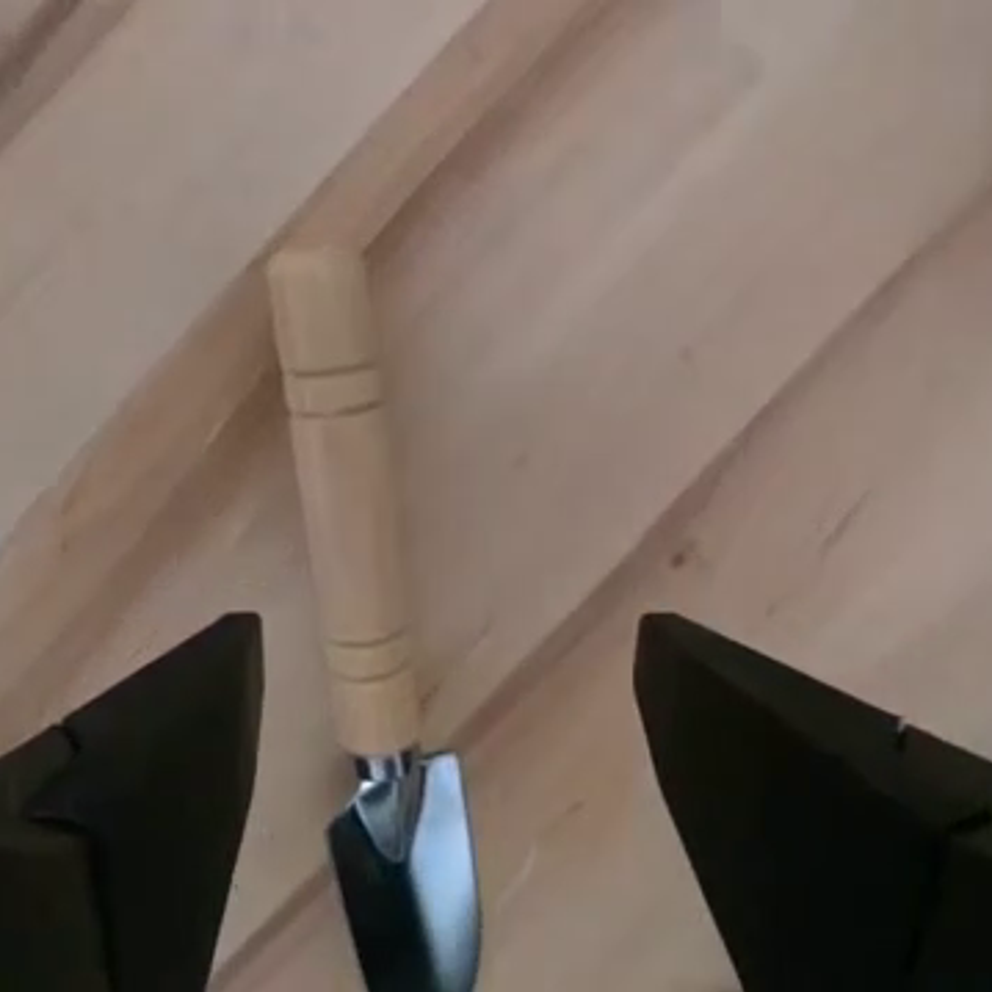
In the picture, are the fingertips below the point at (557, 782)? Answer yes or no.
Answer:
No.
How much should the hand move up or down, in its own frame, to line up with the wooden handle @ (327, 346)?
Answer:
Up 1.1 in.
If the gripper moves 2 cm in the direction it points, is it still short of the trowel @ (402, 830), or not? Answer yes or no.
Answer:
Yes.
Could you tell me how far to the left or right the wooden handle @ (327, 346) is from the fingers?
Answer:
Left 0.7 in.
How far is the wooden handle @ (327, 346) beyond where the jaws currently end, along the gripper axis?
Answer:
2.1 in.
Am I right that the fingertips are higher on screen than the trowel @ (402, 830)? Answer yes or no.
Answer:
Yes.
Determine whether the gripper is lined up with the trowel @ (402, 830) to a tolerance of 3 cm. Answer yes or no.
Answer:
No.
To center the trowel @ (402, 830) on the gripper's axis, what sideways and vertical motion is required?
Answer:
Left 0.2 in and down 2.6 in.
